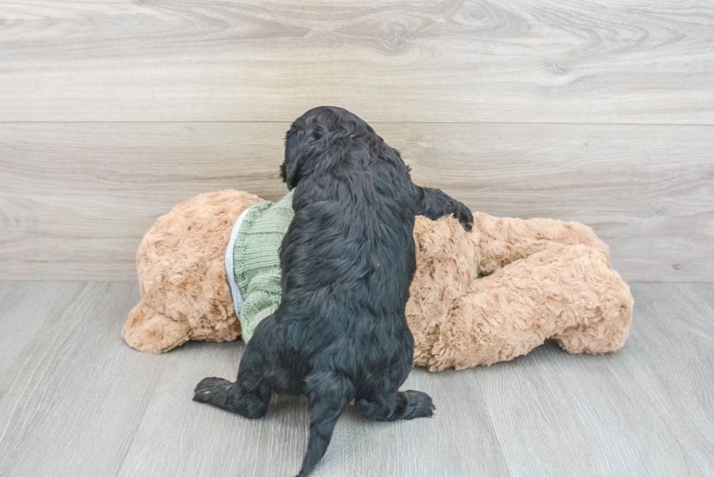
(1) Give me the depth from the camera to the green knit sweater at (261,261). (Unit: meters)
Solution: Approximately 0.708 m
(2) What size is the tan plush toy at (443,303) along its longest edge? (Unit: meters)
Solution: Approximately 0.464 m
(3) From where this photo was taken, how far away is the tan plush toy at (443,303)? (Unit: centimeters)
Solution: Approximately 72.5 cm
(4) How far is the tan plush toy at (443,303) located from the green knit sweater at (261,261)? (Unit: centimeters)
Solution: Approximately 17.2 cm
